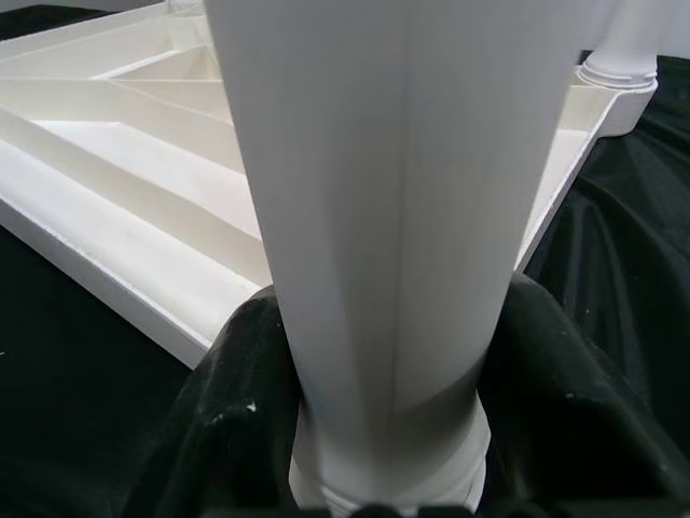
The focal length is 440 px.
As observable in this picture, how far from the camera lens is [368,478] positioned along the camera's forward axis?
78mm

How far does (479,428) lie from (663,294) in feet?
0.644

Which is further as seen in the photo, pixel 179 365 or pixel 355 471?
pixel 179 365

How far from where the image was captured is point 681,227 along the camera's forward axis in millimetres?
275

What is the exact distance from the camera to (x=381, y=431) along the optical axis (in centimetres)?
6.9

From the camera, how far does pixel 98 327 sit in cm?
16.5

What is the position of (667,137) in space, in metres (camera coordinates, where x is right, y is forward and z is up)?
(0.283, 0.376, 0.101)

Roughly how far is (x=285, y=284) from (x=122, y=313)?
13.3 cm

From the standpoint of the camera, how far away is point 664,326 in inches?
7.98

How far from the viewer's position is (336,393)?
0.067 meters

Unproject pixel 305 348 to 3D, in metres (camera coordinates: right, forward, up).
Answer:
(-0.006, 0.064, -0.014)

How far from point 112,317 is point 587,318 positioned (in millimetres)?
205

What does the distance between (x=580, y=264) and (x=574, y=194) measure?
76 millimetres

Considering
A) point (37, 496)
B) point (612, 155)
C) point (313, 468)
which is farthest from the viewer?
point (612, 155)

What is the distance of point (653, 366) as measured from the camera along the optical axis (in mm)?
182

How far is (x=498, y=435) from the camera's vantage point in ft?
0.218

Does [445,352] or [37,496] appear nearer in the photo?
[445,352]
